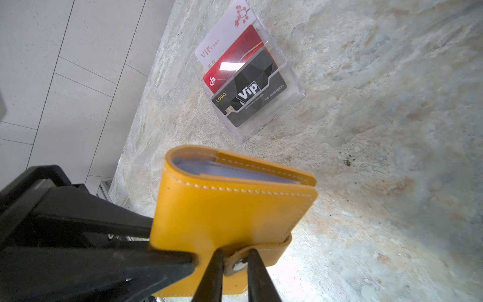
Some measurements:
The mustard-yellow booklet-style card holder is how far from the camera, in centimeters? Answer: Roughly 7.1 cm
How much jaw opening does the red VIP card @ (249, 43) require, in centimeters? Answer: Roughly 2.8 cm
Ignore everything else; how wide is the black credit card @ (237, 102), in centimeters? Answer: Roughly 5.4 cm
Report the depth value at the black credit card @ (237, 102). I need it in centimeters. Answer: Roughly 22.9 cm
